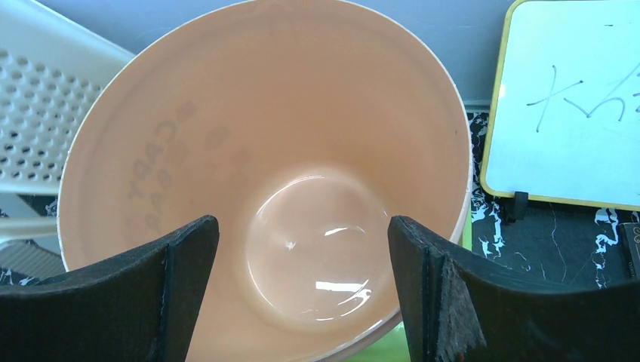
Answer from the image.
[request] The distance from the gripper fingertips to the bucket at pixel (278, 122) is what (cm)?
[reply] 20.0
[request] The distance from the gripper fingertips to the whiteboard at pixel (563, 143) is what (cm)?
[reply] 34.1
